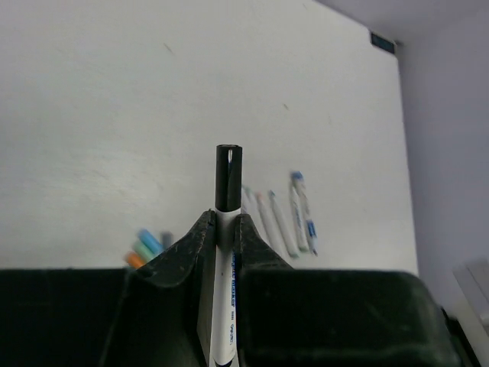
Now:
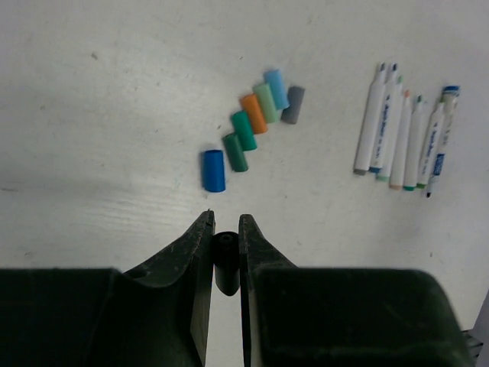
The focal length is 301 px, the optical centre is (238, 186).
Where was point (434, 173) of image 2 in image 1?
[310, 235]
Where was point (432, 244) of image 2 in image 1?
hidden
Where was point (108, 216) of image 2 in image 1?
out of view
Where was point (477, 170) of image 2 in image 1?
[353, 212]
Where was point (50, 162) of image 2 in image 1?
out of view
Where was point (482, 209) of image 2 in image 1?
[375, 237]
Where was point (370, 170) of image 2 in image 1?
hidden
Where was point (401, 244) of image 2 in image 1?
hidden
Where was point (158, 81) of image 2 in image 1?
hidden
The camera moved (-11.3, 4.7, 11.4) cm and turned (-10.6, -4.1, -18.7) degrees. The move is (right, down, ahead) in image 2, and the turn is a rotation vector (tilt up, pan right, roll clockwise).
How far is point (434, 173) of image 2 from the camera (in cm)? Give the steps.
Match in image 1: (310, 235)
Lens distortion: small
Without the rotation = (310, 235) rotated by (10.6, 4.1, 18.7) degrees = (321, 204)
Disparity in x = 321 − 434 = -113 px
Pixels from centre = 321 − 238 = 83 px
Depth = (focal length × move right − pixels from centre × move ahead) ÷ disparity = (301 × (-11.3) − 83 × 11.4) ÷ (-113) = (-3401.3 − 946.2) ÷ (-113) = -4347.5 ÷ (-113) = 38.5 cm
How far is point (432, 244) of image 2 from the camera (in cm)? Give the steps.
Match in image 1: hidden, so can't triangulate
Estimated depth ≈ 44.0 cm
